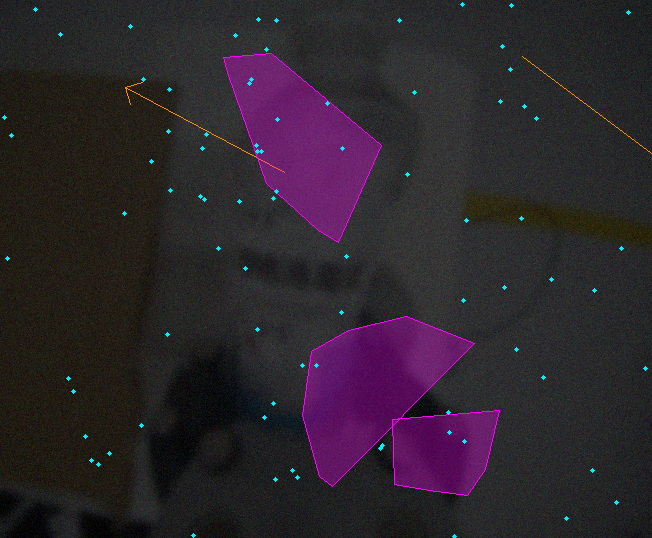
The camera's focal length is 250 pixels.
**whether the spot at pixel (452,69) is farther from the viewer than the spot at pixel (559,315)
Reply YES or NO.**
NO

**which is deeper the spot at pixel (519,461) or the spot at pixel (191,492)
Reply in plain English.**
That's the spot at pixel (519,461).

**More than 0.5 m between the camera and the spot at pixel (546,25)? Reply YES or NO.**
YES

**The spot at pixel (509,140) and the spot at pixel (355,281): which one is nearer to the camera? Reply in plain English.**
Looks like the spot at pixel (355,281).

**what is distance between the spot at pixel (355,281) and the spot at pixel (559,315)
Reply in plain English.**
I get 1.283 m.

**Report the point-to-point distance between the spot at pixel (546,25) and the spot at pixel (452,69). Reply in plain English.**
Roughly 1.303 m.

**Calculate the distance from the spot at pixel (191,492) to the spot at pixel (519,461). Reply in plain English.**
Estimated: 1.381 m.

